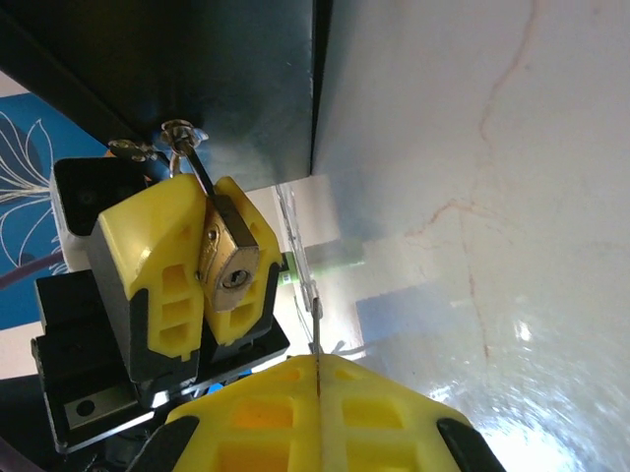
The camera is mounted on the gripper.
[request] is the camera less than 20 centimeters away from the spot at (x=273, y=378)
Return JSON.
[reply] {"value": true}
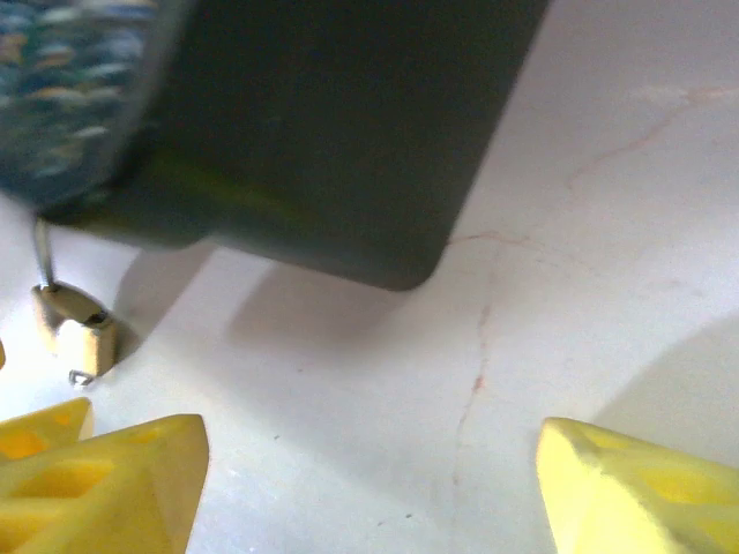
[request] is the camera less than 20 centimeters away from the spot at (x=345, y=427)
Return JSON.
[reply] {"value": true}
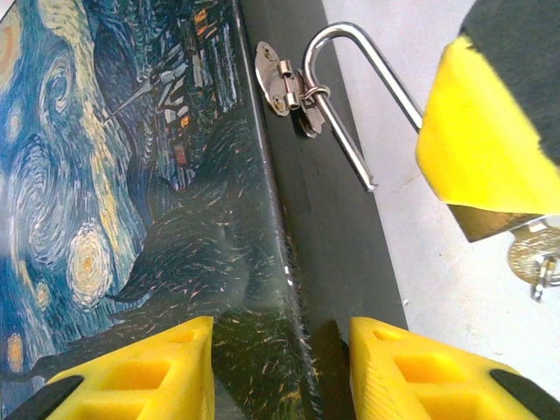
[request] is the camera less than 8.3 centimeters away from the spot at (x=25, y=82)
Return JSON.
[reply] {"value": false}
